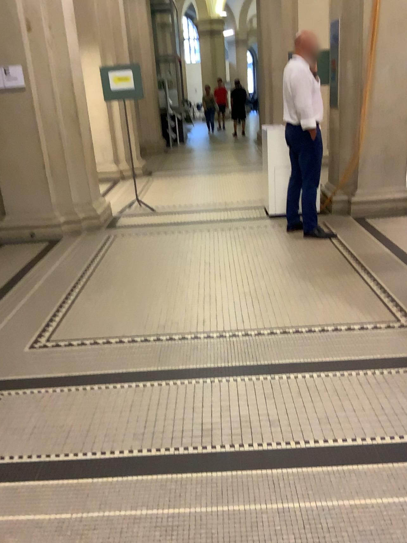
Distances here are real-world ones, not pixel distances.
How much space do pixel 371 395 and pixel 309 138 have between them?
3054 mm

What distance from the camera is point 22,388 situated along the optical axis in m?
2.66

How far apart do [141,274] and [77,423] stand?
1.93 m

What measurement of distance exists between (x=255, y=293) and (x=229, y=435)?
1.55 metres

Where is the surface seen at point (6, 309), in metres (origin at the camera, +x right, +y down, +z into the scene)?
(-1.43, 0.28, 3.68)

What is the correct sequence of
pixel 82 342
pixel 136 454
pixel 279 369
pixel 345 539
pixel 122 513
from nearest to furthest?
1. pixel 345 539
2. pixel 122 513
3. pixel 136 454
4. pixel 279 369
5. pixel 82 342

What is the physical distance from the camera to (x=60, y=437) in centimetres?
225

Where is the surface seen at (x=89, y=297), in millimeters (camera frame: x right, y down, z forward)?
(-848, 195, 3761)

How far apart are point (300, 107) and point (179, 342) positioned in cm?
277

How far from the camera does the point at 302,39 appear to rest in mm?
4675

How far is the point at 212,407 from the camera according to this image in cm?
239

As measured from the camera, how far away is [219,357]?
2.83 m

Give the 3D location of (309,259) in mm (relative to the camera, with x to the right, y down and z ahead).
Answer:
(878, -96, 4163)

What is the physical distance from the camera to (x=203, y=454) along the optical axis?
6.82ft

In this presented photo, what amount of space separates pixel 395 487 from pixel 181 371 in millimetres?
1218

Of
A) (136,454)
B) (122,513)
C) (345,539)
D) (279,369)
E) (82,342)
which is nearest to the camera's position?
(345,539)

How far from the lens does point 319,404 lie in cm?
234

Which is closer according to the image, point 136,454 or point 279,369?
point 136,454

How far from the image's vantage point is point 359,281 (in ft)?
12.0

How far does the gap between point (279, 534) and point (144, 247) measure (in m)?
3.38

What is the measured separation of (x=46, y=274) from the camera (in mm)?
4329

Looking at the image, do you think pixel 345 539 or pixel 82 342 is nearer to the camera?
pixel 345 539
